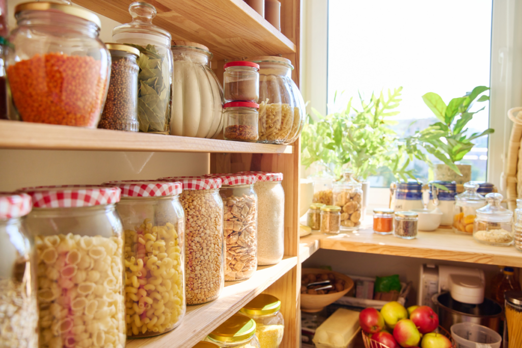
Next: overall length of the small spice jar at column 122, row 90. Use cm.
9.7
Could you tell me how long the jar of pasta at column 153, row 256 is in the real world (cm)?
19.5
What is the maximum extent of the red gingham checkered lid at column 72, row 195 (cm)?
10.5
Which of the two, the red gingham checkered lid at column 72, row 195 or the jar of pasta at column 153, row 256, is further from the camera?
jar of pasta
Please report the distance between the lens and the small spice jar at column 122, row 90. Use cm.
51.2
